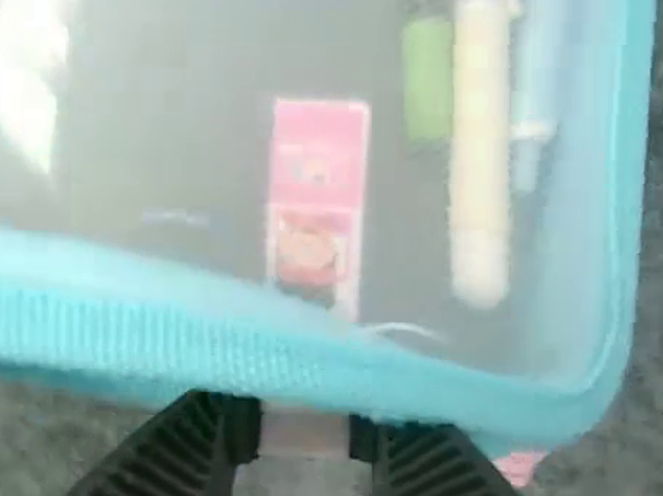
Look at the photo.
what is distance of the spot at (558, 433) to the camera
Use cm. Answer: 12.7 cm
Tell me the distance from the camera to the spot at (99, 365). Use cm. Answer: 11.3 cm
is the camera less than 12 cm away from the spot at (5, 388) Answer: no
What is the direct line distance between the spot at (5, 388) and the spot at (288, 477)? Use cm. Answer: 8.7 cm
